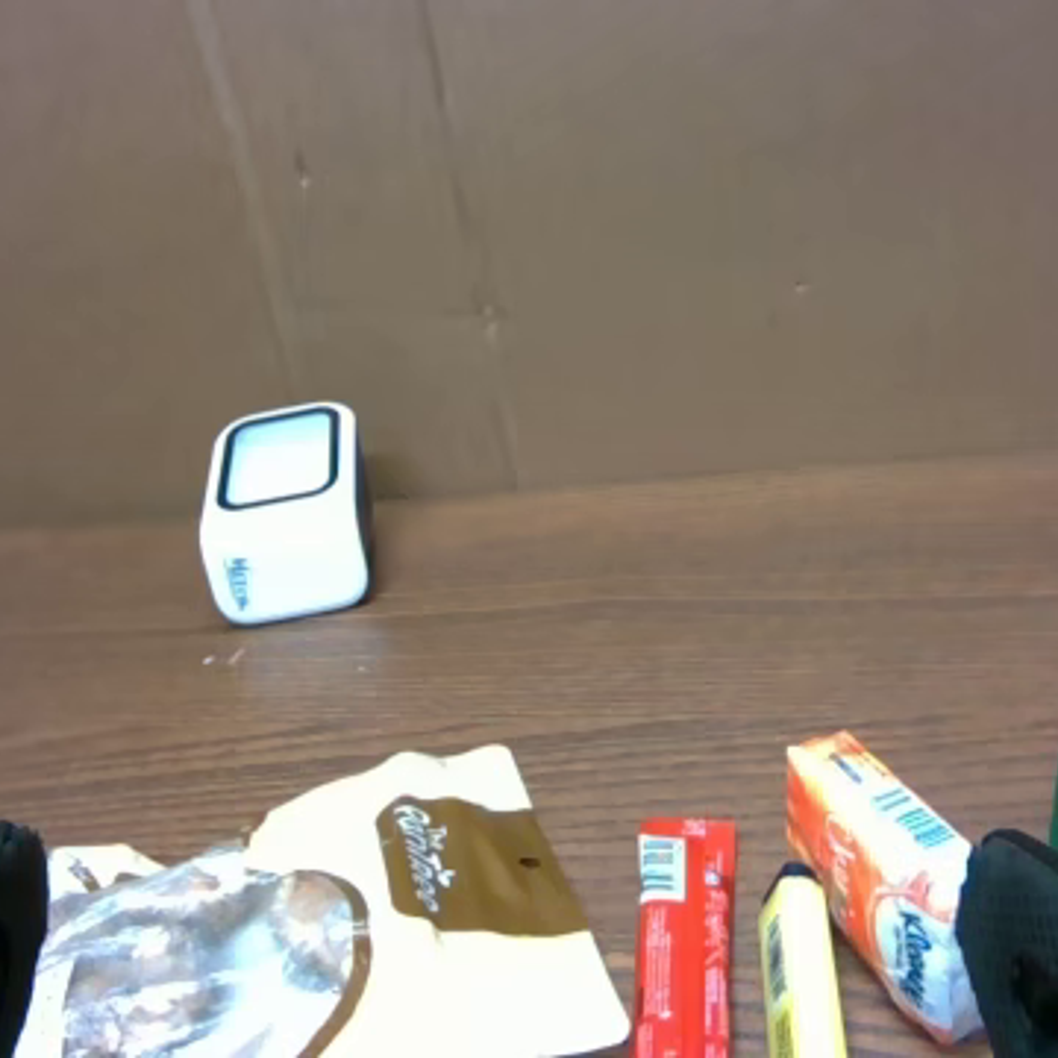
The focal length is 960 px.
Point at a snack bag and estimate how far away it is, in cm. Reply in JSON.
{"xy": [886, 850], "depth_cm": 26.1}
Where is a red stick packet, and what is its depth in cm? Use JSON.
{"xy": [689, 847], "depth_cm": 32.9}
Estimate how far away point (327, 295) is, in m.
0.626
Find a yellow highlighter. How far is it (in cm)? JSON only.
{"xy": [794, 921], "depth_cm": 27.7}
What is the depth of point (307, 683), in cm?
48.2
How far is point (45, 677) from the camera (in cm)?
53.8
